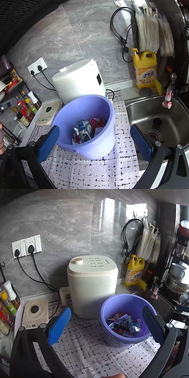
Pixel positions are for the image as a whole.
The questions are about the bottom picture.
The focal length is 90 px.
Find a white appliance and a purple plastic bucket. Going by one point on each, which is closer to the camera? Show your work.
White appliance: pixel (91, 288), depth ≈ 30.8 cm
Purple plastic bucket: pixel (120, 302), depth ≈ 35.0 cm
Comparison: 30.8 < 35.0
Closer to the camera: white appliance
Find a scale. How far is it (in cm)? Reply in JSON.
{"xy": [34, 314], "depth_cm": 33.8}
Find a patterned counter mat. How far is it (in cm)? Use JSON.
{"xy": [82, 349], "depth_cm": 27.7}
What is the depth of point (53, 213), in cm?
26.6
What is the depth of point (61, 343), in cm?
27.8
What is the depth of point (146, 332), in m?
0.25
